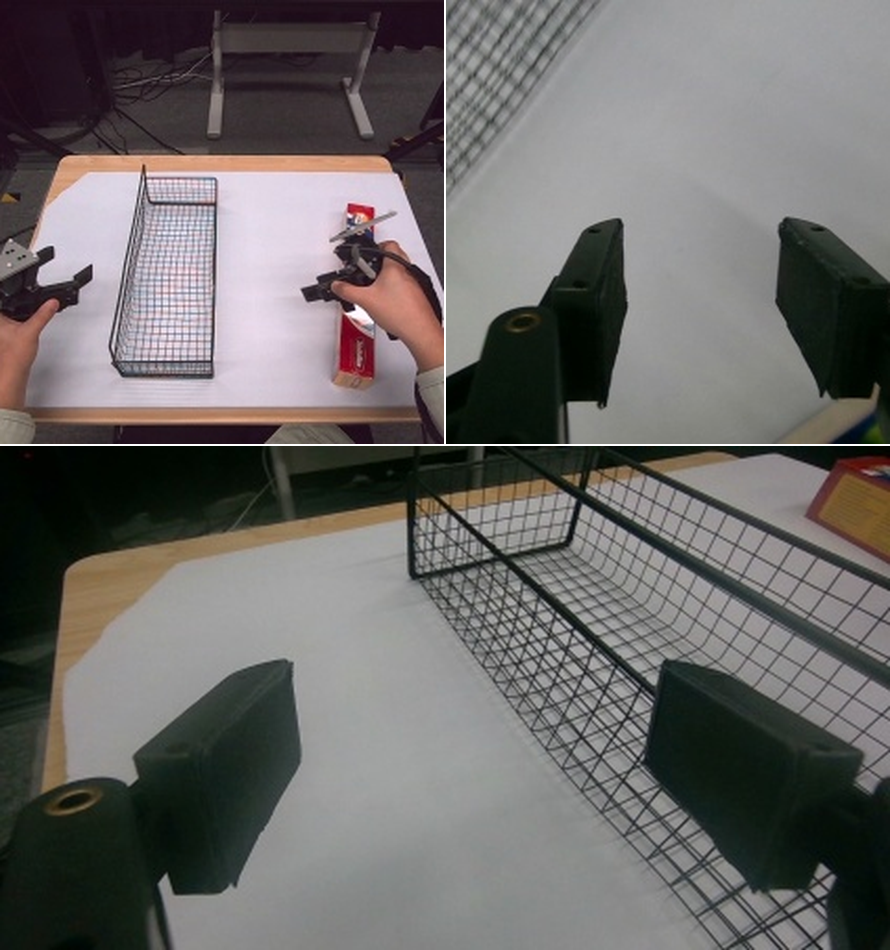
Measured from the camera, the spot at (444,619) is 311 millimeters away.
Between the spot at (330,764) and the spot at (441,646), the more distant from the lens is the spot at (441,646).
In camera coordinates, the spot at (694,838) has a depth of 203 millimeters.
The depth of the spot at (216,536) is 402 millimeters.
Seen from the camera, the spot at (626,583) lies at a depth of 351 millimeters.
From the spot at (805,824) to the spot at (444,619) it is 259 millimeters.
